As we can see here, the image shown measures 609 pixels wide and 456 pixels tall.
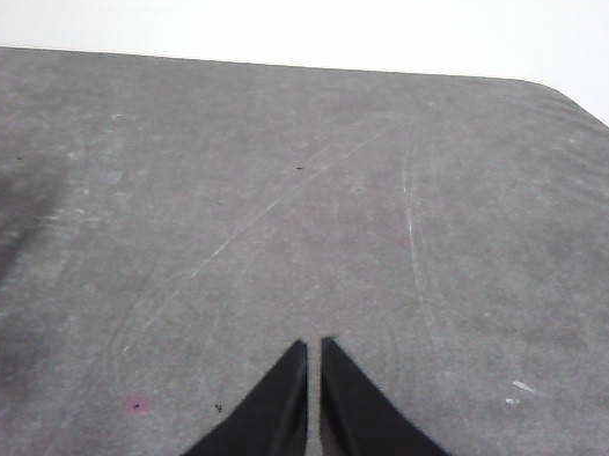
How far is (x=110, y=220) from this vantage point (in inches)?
14.25

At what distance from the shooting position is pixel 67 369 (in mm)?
255

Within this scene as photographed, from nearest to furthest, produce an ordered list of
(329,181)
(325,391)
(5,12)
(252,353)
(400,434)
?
(400,434)
(325,391)
(252,353)
(329,181)
(5,12)

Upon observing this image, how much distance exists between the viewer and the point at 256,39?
66.9 cm

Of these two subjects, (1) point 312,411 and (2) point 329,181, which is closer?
(1) point 312,411

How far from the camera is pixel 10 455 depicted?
0.710 feet

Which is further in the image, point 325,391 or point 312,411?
point 312,411

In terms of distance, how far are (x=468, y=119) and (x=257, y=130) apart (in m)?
0.25

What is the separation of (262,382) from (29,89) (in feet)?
1.80

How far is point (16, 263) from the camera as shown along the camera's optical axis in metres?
0.32

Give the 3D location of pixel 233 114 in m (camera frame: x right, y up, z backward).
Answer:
(-0.073, 0.118, -0.540)

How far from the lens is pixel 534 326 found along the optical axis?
312 mm

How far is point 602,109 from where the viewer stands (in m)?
0.73

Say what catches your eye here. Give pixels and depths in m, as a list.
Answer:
- desk (395, 212): 0.406 m

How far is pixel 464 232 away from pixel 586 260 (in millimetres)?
86

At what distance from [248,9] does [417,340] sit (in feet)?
1.66

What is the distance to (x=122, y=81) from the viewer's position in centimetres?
58.7

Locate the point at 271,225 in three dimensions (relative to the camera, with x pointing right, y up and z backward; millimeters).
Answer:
(-24, 2, -376)
